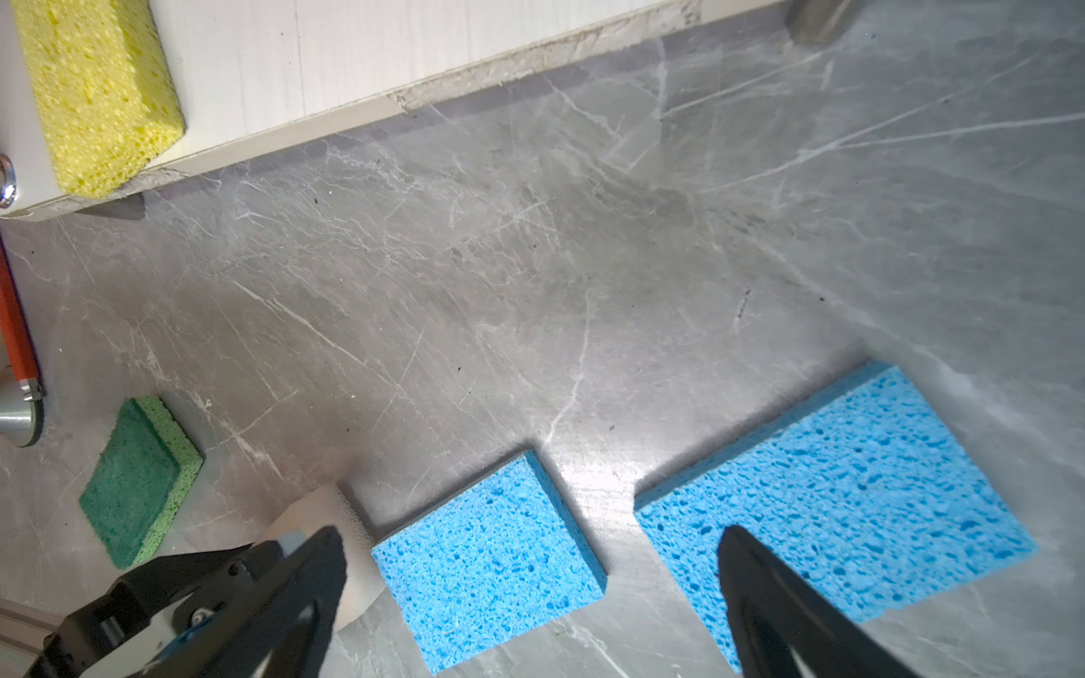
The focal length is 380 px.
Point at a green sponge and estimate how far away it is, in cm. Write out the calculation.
Position in the image: (140, 482)
Endpoints: (107, 552), (172, 413)
Span in the image = sqrt((172 - 107)^2 + (552 - 413)^2) = 153 px
Actual span ≈ 12.2 cm
Depth = focal length * actual span / span in the image = 380 * 12.2 / 153 = 30.3 cm
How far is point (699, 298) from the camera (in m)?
0.182
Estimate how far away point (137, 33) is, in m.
0.183
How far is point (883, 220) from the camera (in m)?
0.159
